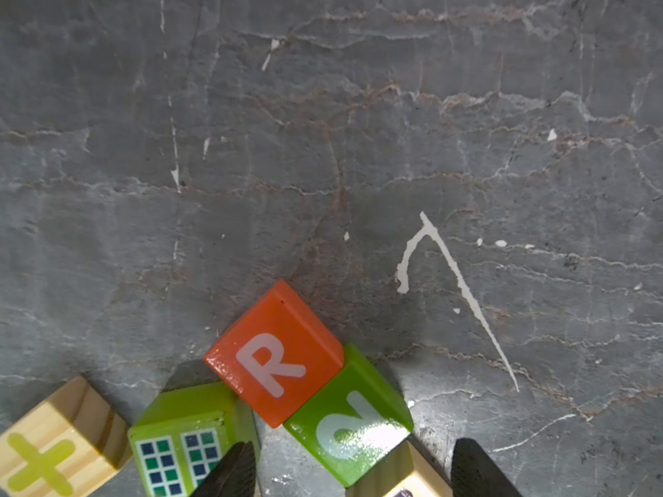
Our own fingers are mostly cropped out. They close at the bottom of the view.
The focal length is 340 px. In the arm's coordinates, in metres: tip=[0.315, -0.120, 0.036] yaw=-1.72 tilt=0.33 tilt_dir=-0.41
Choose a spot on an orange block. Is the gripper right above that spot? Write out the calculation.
Orange block: at (278, 354)
Going straight down, the gripper lands at: (352, 442)
Offset right in the picture ≈ -0.020 m
Offset up in the picture ≈ 0.027 m
Picture right, in the arm's axes = (cos(yaw), sin(yaw)) = (cos(-1.72), sin(-1.72)) = (-0.149, -0.989)
Picture up, in the arm's axes = (-sin(yaw), cos(yaw)) = (0.989, -0.149)
Move = offset right × picture right + offset up × picture up = -0.020 × (-0.149, -0.989) + 0.027 × (0.989, -0.149) = (0.030, 0.016) m
New position = tip + move = (0.315, -0.120) + (0.030, 0.016) = (0.345, -0.104) m
Distance to move = √(0.030² + 0.016²) = 0.034 m
Lined up (within 0.02 m)? 0.034 ≥ 0.02, so no
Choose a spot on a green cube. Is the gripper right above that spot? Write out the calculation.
Green cube: at (197, 420)
Going straight down, the gripper lands at: (352, 442)
Offset right in the picture ≈ -0.043 m
Offset up in the picture ≈ 0.012 m
Picture right, in the arm's axes = (cos(yaw), sin(yaw)) = (cos(-1.72), sin(-1.72)) = (-0.149, -0.989)
Picture up, in the arm's axes = (-sin(yaw), cos(yaw)) = (0.989, -0.149)
Move = offset right × picture right + offset up × picture up = -0.043 × (-0.149, -0.989) + 0.012 × (0.989, -0.149) = (0.018, 0.041) m
New position = tip + move = (0.315, -0.120) + (0.018, 0.041) = (0.333, -0.079) m
Distance to move = √(0.018² + 0.041²) = 0.045 m
Lined up (within 0.02 m)? 0.045 ≥ 0.02, so no
